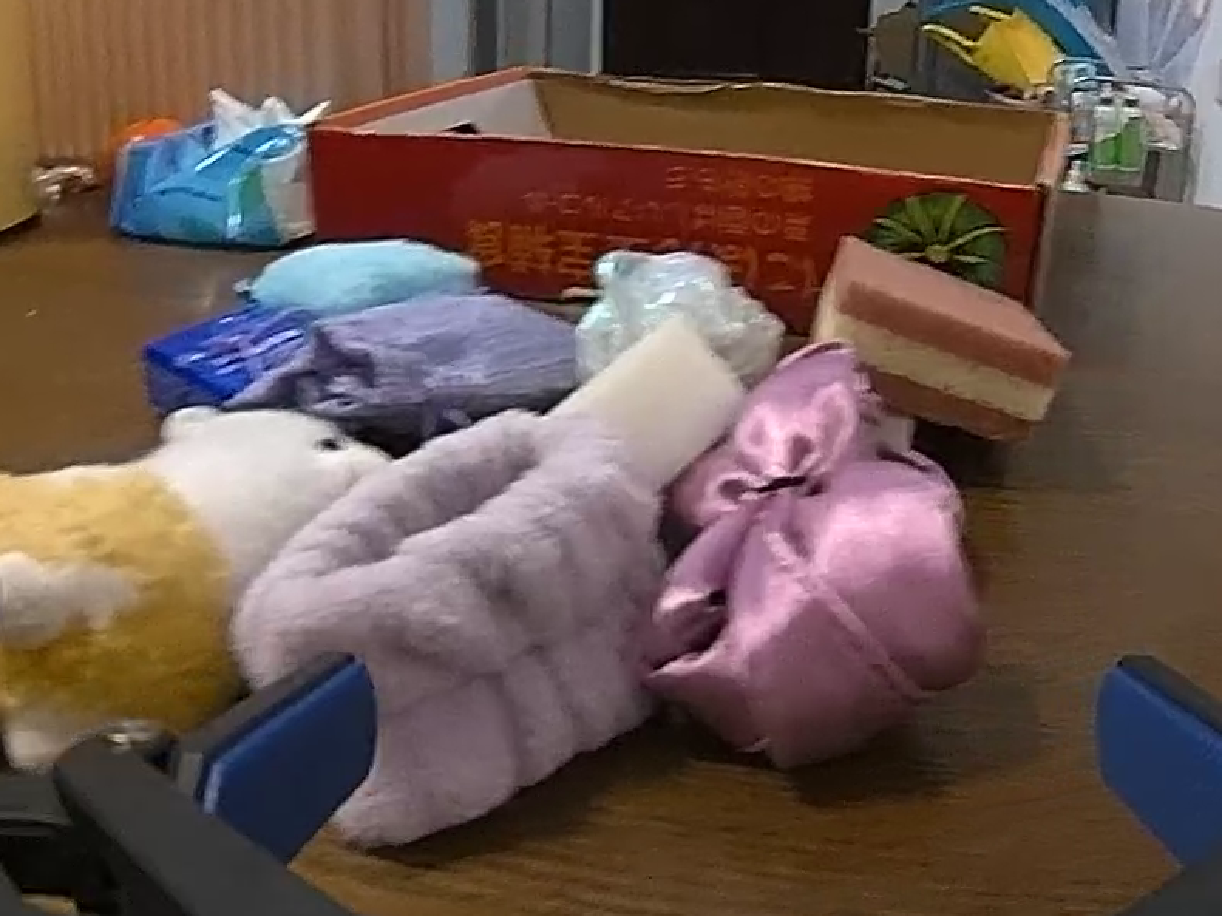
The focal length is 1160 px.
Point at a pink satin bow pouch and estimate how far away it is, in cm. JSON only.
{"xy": [825, 595], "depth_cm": 20.8}
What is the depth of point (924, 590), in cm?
21.1
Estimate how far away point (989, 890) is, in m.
0.19
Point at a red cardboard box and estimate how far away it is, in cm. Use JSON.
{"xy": [678, 193], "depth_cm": 44.1}
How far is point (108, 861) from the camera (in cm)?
7.2
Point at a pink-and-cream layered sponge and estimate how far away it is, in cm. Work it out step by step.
Location: (949, 348)
Opposite edges: (818, 302), (1056, 395)
Size in pixels = √((1056 − 818)² + (395 − 302)²) = 256 px
Real size ≈ 7.4 cm
Depth = focal length × real size / size in pixels = 1160 × 7.4 / 256 = 33.5 cm
